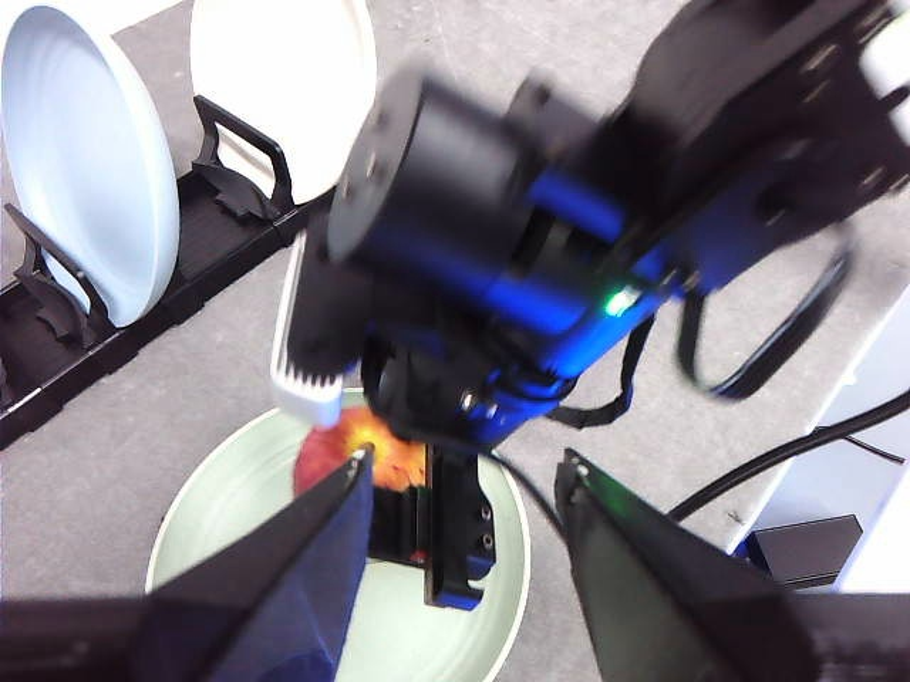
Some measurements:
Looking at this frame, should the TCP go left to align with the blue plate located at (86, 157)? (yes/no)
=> Yes
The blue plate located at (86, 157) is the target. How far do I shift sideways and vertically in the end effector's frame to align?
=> 10.0 inches to the left; 1.4 inches up
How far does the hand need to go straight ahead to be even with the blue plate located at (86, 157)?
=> 13.3 inches
